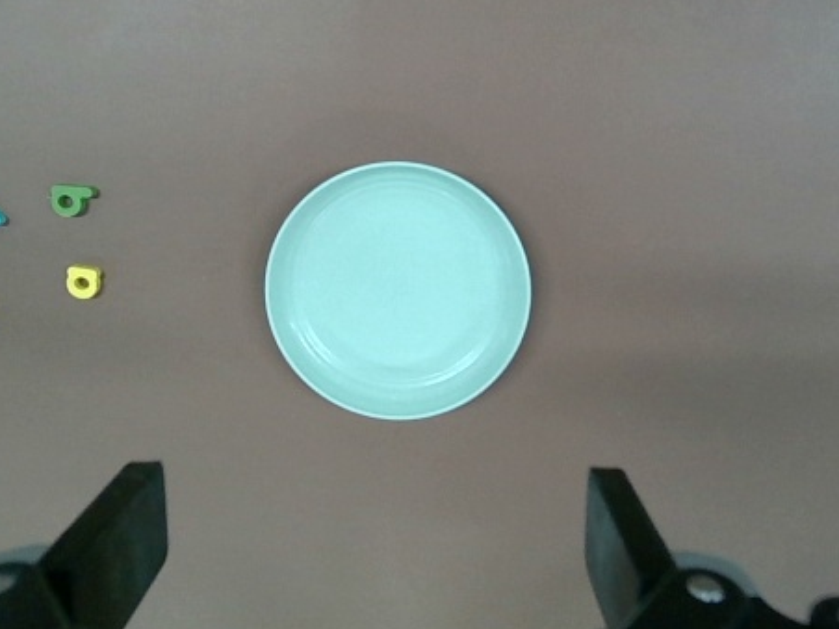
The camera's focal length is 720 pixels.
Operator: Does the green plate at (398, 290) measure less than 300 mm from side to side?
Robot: Yes
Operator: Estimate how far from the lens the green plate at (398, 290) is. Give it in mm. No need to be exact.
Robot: 555 mm
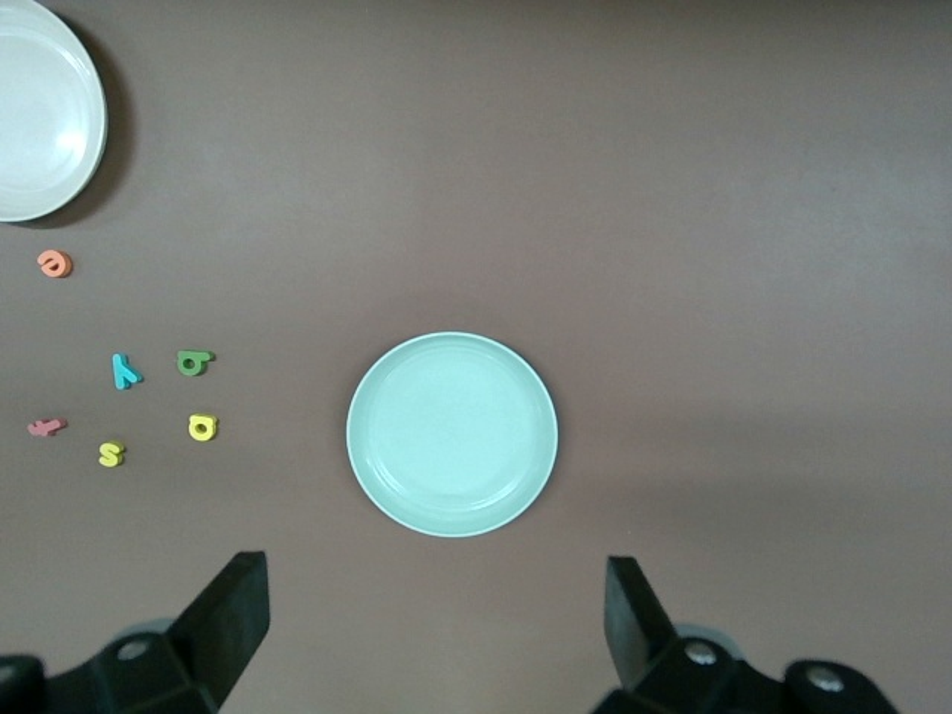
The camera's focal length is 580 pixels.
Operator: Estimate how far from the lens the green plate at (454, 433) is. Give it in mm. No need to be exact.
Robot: 560 mm
